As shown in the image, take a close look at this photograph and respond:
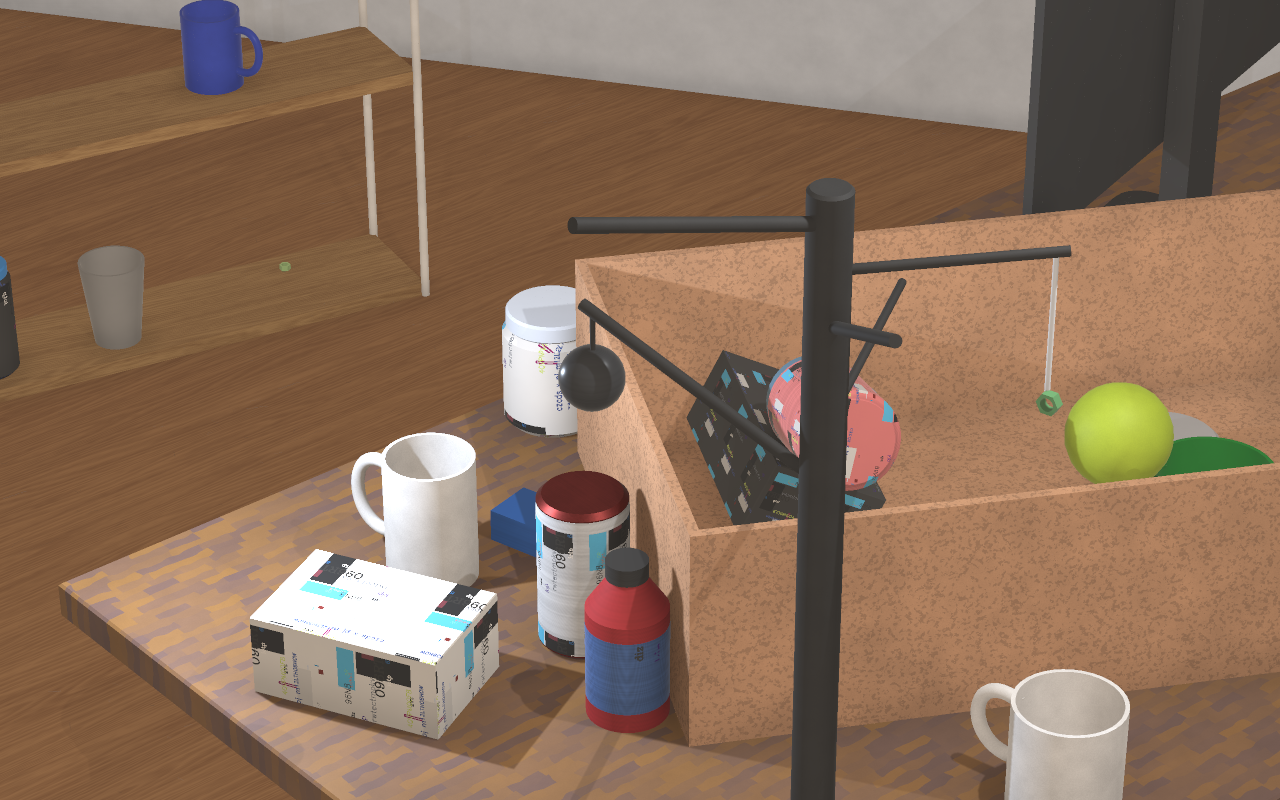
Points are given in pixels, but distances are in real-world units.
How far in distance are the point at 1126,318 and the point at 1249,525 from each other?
39.9 cm

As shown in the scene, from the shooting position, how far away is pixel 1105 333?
2.645 m

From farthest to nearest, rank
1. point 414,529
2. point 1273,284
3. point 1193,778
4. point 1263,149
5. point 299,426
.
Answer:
point 299,426, point 1263,149, point 1273,284, point 414,529, point 1193,778

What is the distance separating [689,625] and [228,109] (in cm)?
198.0

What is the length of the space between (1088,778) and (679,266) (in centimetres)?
57.6

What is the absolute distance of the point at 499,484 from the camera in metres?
2.563

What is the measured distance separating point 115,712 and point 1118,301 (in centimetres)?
134.5

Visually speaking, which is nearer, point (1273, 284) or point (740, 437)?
point (740, 437)

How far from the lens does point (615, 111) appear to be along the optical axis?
4791 millimetres

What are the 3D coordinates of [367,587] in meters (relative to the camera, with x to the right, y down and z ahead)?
(-0.191, 0.131, 2.325)

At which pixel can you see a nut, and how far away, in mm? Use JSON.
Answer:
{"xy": [1045, 407], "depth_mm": 1943}

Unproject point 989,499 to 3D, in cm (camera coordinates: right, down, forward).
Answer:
(23.4, 6.7, 222.1)

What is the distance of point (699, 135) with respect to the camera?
15.488 feet

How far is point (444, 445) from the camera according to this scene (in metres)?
2.436

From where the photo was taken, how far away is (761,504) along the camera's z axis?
2408 mm

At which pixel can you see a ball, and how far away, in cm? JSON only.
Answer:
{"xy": [591, 378], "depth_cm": 203.7}

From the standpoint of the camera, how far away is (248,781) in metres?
3.404

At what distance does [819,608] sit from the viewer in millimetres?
2003

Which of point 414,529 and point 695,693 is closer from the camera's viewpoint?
point 695,693
